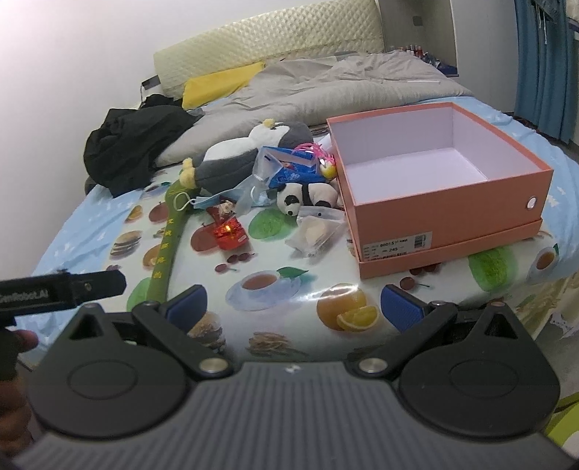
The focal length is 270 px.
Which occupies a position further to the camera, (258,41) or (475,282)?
(258,41)

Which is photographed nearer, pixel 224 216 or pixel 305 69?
pixel 224 216

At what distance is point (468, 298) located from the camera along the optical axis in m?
0.307

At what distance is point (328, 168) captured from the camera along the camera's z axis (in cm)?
50.5

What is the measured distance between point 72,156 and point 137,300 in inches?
81.91

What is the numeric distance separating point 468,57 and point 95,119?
3256 millimetres

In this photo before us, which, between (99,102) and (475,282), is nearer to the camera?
(475,282)

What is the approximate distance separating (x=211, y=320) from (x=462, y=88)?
122.5 centimetres

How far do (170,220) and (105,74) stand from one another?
7.503 feet

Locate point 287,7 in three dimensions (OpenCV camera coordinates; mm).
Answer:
(-21, -1752, 1565)

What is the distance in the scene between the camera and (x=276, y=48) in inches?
68.11

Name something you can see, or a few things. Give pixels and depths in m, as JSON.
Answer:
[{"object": "open orange box", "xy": [448, 212], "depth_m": 0.287}]

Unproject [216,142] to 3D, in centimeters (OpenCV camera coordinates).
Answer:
(-23.7, -29.8, 82.7)

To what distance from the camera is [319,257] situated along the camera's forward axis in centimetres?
41.7

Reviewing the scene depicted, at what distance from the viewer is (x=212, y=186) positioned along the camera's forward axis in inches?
22.32

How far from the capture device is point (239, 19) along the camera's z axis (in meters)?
1.617

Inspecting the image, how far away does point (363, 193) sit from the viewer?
510mm

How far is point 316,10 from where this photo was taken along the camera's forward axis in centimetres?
153.4
